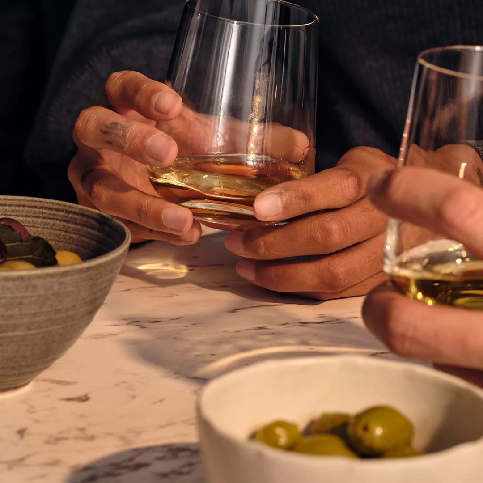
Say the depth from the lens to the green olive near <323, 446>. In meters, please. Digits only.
0.441
